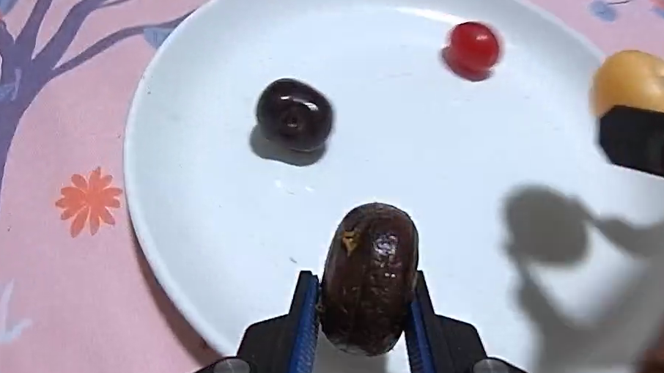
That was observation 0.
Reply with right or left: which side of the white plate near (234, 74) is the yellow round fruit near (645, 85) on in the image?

right

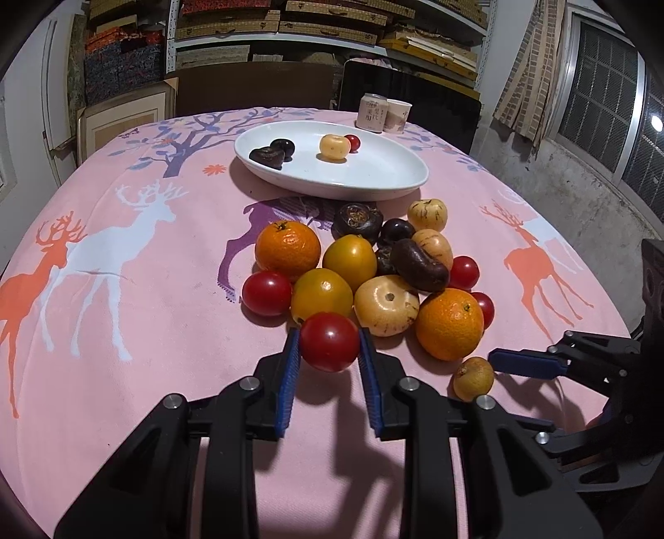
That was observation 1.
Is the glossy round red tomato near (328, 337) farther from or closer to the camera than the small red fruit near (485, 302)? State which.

closer

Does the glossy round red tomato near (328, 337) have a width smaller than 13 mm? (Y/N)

N.

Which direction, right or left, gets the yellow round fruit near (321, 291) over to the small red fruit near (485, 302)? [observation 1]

right

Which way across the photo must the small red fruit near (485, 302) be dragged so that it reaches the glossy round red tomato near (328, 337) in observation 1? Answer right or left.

left

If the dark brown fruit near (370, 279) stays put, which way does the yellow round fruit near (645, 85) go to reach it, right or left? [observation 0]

left

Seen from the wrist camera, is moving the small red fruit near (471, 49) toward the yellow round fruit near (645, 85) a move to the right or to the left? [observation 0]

right

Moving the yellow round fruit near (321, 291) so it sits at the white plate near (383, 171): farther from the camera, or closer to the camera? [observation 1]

farther

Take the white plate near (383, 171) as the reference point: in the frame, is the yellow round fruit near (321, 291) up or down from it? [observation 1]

down

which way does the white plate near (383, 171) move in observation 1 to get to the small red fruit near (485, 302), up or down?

down

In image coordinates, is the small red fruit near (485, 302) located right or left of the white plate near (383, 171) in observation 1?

right

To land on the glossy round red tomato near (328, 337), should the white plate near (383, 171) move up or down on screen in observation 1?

down

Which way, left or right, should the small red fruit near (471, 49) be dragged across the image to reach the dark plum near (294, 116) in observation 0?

left

